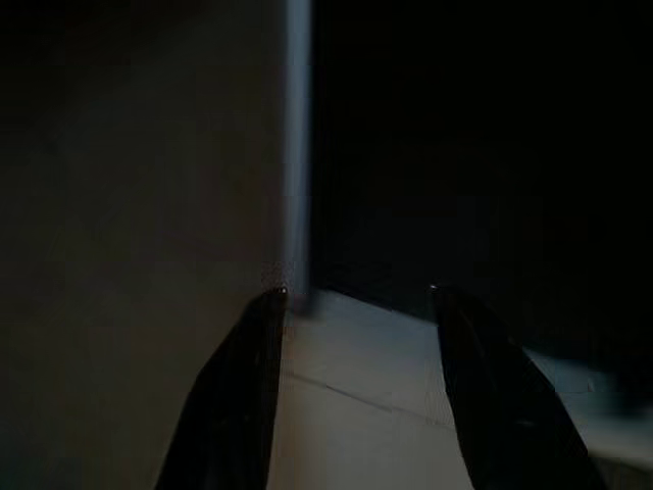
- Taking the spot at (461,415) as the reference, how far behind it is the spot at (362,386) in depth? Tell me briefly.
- About 799 millimetres.
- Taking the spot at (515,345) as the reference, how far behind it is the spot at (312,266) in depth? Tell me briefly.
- About 790 millimetres.
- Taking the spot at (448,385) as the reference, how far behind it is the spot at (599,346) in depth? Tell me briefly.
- About 741 millimetres.
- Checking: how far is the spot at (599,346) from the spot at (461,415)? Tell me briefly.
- Best guess: 930 millimetres.
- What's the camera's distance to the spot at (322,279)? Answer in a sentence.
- The depth is 872 millimetres.
